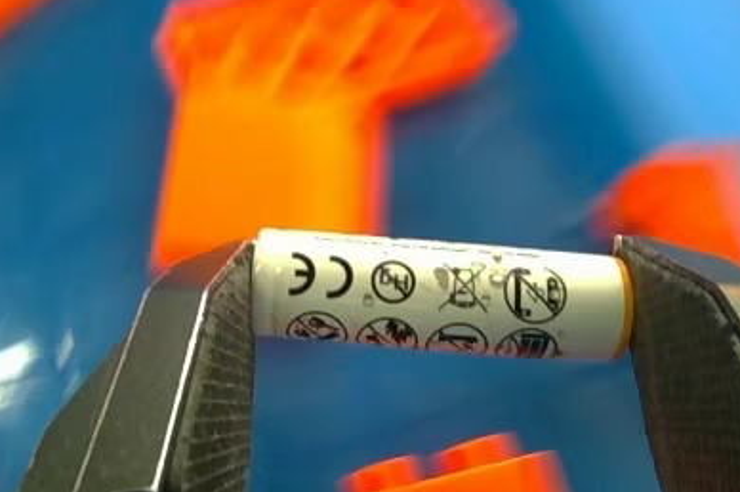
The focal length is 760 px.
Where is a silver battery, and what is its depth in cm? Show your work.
Pixel: (437, 298)
Opposite edges: (256, 281), (629, 312)
Apparent span = √((629 - 256)² + (312 - 281)²) = 374 px
Physical span ≈ 4.8 cm
Depth = focal length · physical span / apparent span = 760 · 4.8 / 374 = 9.8 cm
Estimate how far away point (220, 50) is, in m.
0.16
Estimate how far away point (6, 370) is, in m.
0.14
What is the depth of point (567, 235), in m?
0.15
